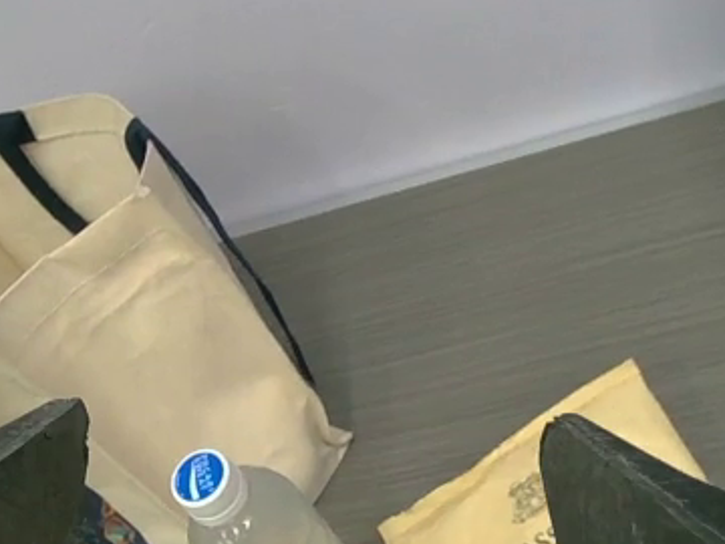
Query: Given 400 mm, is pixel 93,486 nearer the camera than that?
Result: no
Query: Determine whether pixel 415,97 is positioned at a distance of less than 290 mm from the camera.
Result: no
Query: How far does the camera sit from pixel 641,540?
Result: 103 mm
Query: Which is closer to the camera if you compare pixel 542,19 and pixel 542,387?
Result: pixel 542,387
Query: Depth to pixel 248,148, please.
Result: 759 mm
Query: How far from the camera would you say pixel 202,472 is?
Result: 345 mm
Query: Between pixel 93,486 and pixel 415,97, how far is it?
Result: 440 mm
